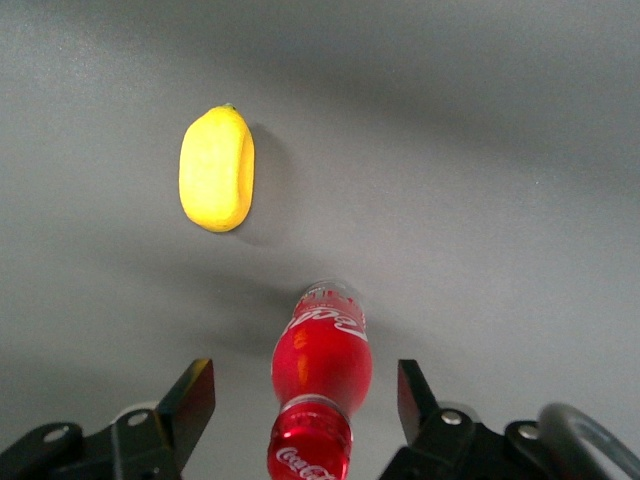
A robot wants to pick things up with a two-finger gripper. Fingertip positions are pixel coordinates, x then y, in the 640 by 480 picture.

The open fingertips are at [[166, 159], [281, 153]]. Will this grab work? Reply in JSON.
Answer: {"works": true}

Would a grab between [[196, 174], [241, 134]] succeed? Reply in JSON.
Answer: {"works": false, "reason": "too_narrow"}

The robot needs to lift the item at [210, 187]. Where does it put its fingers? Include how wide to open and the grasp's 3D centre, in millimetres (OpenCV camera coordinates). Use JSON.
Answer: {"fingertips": [[178, 169], [267, 174]], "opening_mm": 64, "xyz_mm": [-72, -48, 272]}

